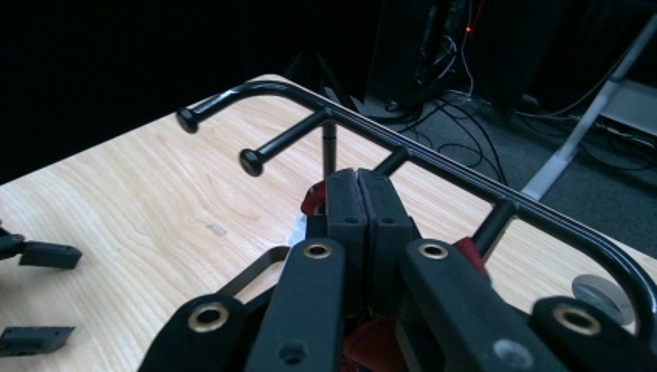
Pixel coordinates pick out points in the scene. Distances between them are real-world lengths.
measured distance the point at (123,309) to the point at (409,78) - 149 cm.
farther target (the point at (609,59), the point at (68,233)) - The point at (609,59).
depth reading for the point at (646,115) - 120 cm.
the point at (68,233) distance from the point at (609,59) - 193 cm.
the point at (409,78) to the point at (154,206) depth separation - 117 cm.
